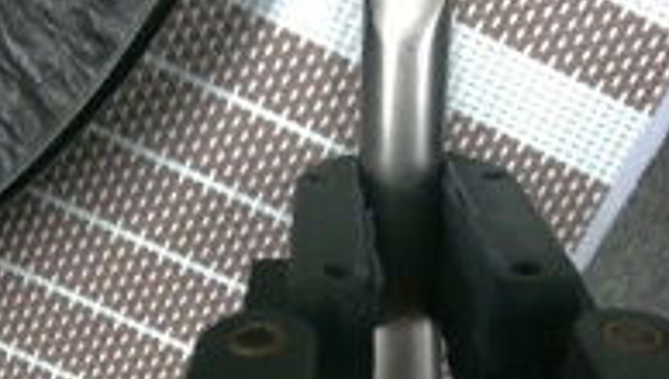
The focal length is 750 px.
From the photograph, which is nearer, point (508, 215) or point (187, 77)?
point (508, 215)

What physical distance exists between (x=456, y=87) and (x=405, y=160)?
18 mm

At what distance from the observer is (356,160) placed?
0.093 metres

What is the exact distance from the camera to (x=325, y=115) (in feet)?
0.342

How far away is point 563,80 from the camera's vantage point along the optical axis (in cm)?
10.4

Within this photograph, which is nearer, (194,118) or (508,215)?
(508,215)

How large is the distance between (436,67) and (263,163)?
0.031m

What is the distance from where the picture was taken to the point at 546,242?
0.077m

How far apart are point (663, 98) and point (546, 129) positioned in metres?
0.017

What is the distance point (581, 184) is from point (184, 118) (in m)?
0.058

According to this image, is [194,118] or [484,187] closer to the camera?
[484,187]

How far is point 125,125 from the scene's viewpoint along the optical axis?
0.107 m

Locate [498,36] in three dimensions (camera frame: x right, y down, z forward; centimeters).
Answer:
(2.3, -2.1, 10.3)

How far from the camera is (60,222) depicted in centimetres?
11.1

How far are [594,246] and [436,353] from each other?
3.2cm

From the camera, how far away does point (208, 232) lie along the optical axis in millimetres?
110

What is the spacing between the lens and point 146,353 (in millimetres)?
115

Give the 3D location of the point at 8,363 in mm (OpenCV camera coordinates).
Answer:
(-50, 27, 116)

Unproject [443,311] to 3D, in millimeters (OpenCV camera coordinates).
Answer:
(13, 15, 93)

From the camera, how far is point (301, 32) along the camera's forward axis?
103mm

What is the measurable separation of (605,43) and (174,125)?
0.061 meters
